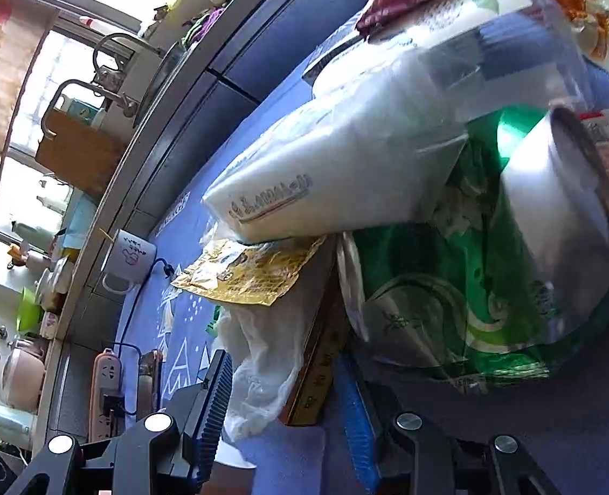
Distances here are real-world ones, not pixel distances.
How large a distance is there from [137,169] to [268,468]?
27.32 inches

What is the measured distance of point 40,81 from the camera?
39.96 inches

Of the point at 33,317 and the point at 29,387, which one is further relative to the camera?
the point at 33,317

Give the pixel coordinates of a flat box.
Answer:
[322, 358]

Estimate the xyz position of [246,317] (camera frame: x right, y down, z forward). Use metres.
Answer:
(-0.026, 0.031, 0.144)

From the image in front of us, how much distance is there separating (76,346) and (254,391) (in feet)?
4.406

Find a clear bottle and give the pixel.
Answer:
[520, 35]

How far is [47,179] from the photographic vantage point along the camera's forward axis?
1202 millimetres

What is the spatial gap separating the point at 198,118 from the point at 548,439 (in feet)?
2.354

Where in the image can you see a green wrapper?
(466,304)

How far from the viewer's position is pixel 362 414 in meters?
0.077

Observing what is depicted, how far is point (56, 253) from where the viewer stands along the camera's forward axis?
1.188 meters

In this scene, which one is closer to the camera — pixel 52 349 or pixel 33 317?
pixel 52 349

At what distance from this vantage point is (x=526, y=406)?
0.103 meters

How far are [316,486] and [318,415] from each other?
4.5 centimetres

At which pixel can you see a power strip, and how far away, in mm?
[105, 390], 467 mm

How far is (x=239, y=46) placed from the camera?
547 millimetres

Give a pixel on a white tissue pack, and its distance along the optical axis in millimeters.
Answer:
(332, 179), 102 millimeters

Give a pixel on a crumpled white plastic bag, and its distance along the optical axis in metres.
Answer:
[262,358], 0.143 metres

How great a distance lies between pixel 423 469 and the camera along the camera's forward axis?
55mm

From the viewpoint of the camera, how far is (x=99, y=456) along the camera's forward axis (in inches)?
2.32

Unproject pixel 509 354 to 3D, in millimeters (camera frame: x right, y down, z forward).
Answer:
(70, 34, 92)

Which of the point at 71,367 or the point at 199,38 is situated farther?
the point at 71,367
